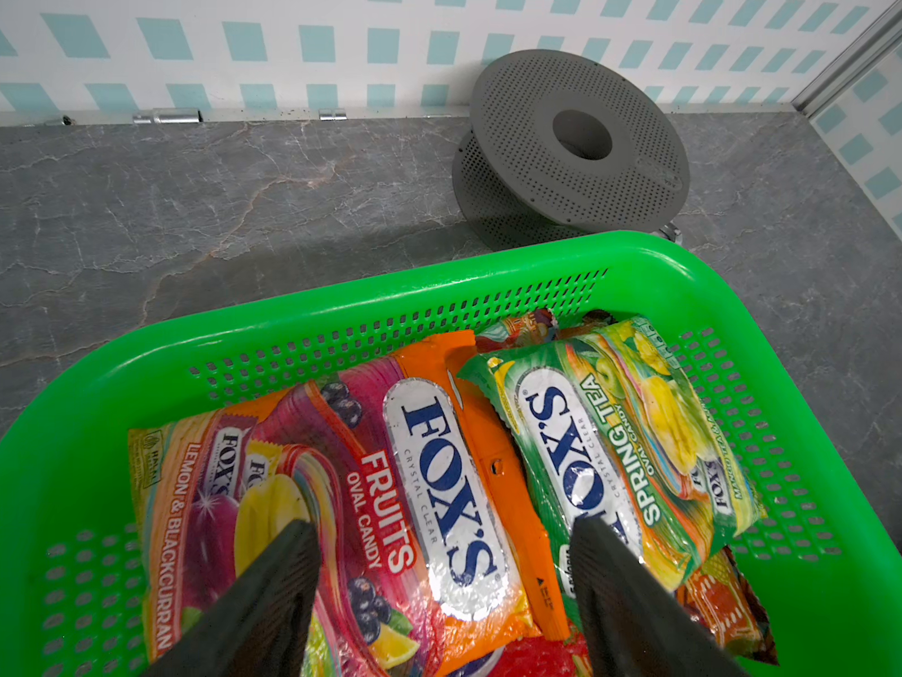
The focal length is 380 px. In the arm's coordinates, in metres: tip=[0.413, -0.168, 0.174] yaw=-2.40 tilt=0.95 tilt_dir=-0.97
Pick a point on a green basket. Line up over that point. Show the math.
Green basket: at (48, 576)
Where the gripper would land: (406, 539)
Gap right in the picture ≈ -0.130 m
Gap up in the picture ≈ -0.011 m
Picture right, in the arm's axes = (cos(yaw), sin(yaw)) = (cos(-2.40), sin(-2.40)) = (-0.737, -0.675)
Picture up, in the arm's axes = (-sin(yaw), cos(yaw)) = (0.675, -0.737)
Move = gap right · picture right + gap up · picture up = -0.130 · (-0.737, -0.675) + (-0.011) · (0.675, -0.737) = (0.088, 0.096) m
New position = tip + move = (0.413, -0.168) + (0.088, 0.096) = (0.501, -0.072) m
Length of the move = √(0.088² + 0.096²) = 0.130 m
Lined up before the move (within 0.02 m)? 0.130 ≥ 0.02, so no
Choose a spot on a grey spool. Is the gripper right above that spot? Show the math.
Grey spool: at (582, 149)
Where the gripper would land: (406, 539)
Gap right in the picture ≈ 0.150 m
Gap up in the picture ≈ 0.285 m
Picture right, in the arm's axes = (cos(yaw), sin(yaw)) = (cos(-2.40), sin(-2.40)) = (-0.737, -0.675)
Picture up, in the arm's axes = (-sin(yaw), cos(yaw)) = (0.675, -0.737)
Move = gap right · picture right + gap up · picture up = 0.150 · (-0.737, -0.675) + 0.285 · (0.675, -0.737) = (0.082, -0.311) m
New position = tip + move = (0.413, -0.168) + (0.082, -0.311) = (0.495, -0.479) m
Length of the move = √(0.082² + (-0.311)²) = 0.322 m
Lined up (within 0.02 m)? 0.322 ≥ 0.02, so no
